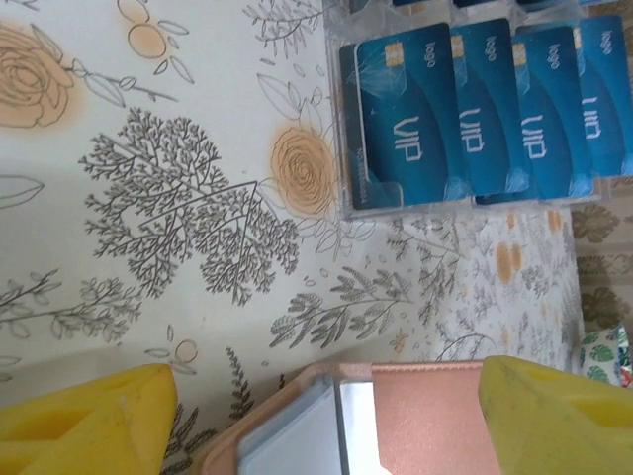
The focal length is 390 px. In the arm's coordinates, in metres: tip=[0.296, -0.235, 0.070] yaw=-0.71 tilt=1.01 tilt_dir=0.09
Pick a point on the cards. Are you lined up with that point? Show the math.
Cards: at (475, 109)
Where the gripper would land if lowered vertically: (206, 363)
Error right in the picture ≈ 0.104 m
Error up in the picture ≈ 0.113 m
Picture right, in the arm's axes = (cos(yaw), sin(yaw)) = (cos(-0.71), sin(-0.71)) = (0.758, -0.652)
Picture up, in the arm's axes = (-sin(yaw), cos(yaw)) = (0.652, 0.758)
Move = error right × picture right + error up × picture up = 0.104 × (0.758, -0.652) + 0.113 × (0.652, 0.758) = (0.153, 0.018) m
New position = tip + move = (0.296, -0.235) + (0.153, 0.018) = (0.449, -0.217) m
Length of the move = √(0.153² + 0.018²) = 0.154 m
Lined up (within 0.02 m)? 0.154 ≥ 0.02, so no
